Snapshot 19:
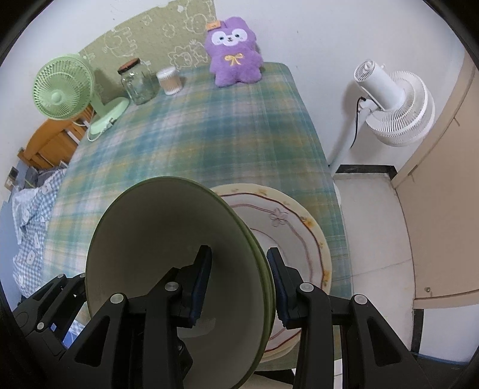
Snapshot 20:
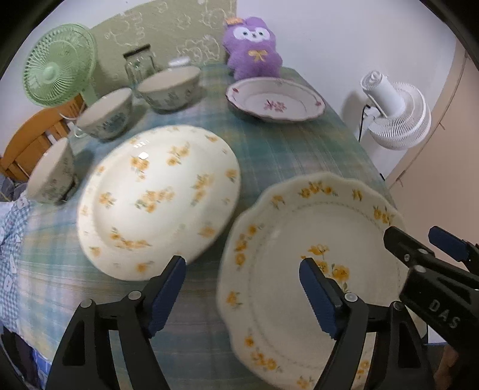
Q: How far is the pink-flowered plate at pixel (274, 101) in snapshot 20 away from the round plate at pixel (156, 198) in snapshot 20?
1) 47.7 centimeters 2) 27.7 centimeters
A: 2
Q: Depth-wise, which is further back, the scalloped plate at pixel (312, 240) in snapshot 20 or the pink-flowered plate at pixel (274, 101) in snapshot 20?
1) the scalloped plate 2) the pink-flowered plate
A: 2
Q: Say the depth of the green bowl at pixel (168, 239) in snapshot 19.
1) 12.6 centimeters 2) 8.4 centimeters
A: 1
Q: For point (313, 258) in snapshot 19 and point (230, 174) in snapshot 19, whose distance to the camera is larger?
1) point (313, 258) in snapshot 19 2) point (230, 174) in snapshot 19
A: 2
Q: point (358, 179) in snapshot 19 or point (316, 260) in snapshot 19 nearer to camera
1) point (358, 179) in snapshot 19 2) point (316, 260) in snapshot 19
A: 2
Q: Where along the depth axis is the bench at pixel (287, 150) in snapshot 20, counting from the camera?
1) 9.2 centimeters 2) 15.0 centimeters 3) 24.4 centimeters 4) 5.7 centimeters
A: 3
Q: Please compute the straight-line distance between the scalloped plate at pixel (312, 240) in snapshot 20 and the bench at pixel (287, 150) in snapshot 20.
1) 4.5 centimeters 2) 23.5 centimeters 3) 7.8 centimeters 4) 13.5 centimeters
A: 4
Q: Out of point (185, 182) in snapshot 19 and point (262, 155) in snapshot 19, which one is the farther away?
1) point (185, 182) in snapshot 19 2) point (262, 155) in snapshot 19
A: 2
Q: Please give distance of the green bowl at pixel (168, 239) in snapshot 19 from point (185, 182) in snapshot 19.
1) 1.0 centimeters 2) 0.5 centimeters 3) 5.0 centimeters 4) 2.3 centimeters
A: 3
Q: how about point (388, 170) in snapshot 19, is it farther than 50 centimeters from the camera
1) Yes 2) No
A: 1
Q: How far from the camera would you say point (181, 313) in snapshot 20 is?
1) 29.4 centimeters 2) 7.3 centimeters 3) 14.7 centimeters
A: 3
